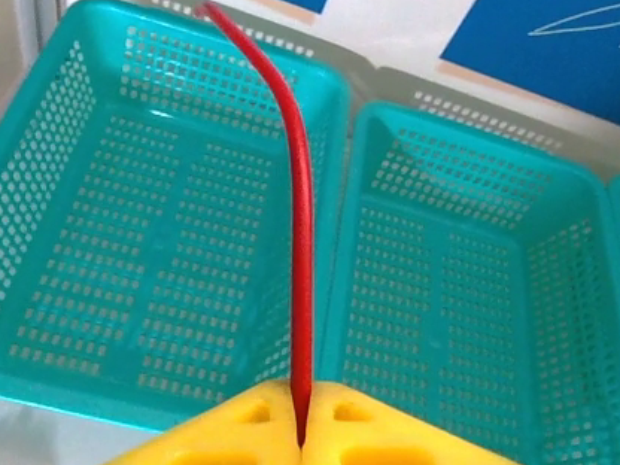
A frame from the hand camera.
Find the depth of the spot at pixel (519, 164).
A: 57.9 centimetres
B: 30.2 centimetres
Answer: A
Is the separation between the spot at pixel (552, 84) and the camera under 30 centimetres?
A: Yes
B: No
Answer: B
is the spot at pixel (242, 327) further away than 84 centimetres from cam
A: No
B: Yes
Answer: A
